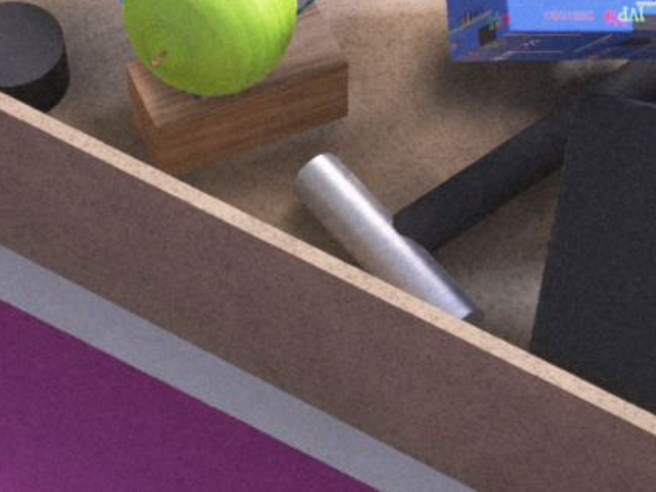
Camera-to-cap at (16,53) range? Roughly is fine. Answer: Roughly 1035 millimeters
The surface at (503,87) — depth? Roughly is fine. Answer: Roughly 1060 millimeters
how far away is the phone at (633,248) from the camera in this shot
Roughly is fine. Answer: Roughly 941 millimeters
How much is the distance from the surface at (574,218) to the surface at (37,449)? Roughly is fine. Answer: Roughly 260 millimeters
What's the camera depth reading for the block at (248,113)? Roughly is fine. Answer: Roughly 1015 millimeters
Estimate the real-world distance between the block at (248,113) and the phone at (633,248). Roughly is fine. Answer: Roughly 198 millimeters
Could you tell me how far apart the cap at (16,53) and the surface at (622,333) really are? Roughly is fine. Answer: Roughly 324 millimeters
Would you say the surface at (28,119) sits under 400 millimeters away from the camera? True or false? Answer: False
